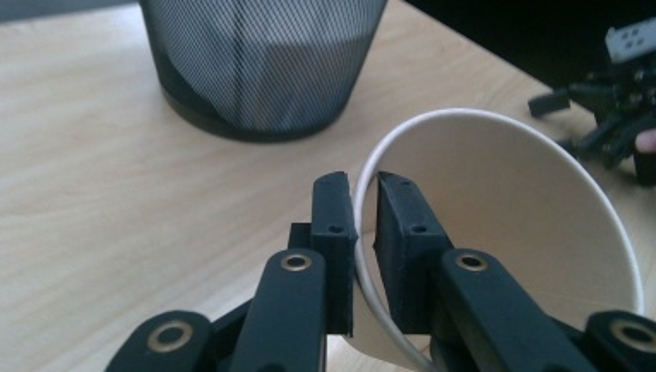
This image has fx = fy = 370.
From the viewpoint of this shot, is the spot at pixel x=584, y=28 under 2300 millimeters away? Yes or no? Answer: Yes
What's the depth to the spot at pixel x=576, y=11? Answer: About 953 millimeters
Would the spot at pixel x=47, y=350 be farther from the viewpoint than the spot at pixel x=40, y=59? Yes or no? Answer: No
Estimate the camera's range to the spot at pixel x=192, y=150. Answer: About 305 millimeters
